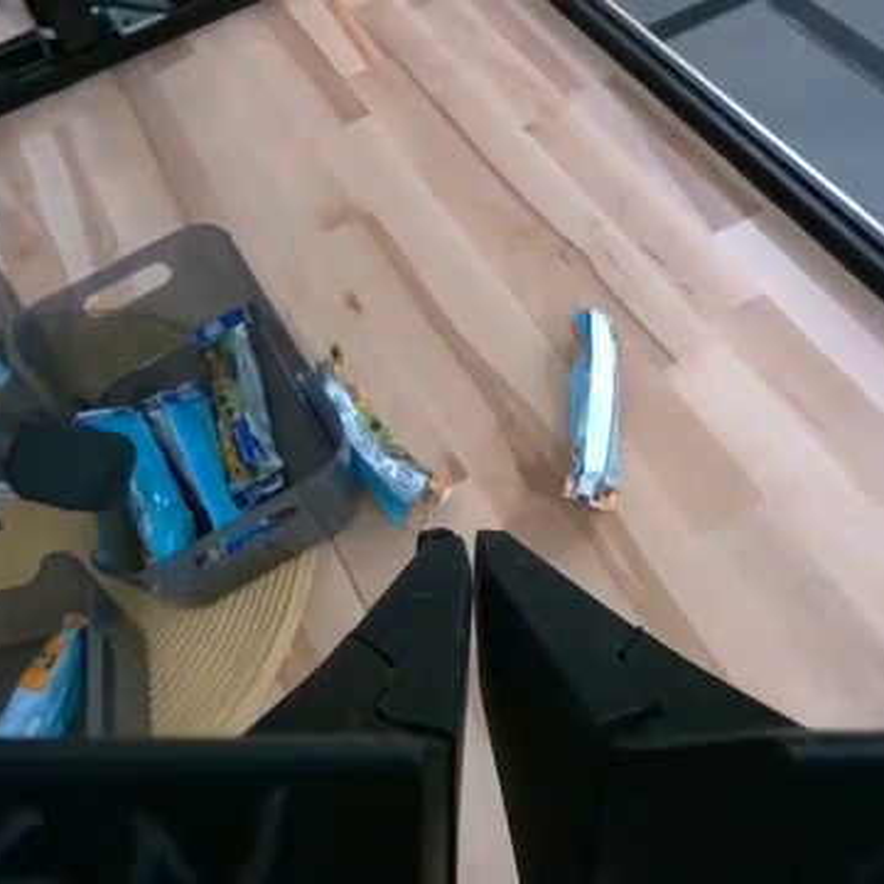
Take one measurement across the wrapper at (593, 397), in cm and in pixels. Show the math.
Actual size ~ 11.7 cm
Edge pixels: (593, 310), (593, 507)
Apparent size = 507 - 310 = 197 px
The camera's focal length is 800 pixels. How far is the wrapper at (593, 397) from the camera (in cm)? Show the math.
Distance from the camera = focal length * actual size / apparent size = 800 * 11.7 / 197 = 47.5 cm
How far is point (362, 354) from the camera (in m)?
0.517
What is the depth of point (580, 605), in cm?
8.2
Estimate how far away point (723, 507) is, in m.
0.432
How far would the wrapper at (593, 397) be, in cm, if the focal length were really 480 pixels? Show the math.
Distance from the camera = focal length * actual size / apparent size = 480 * 11.7 / 197 = 28.5 cm
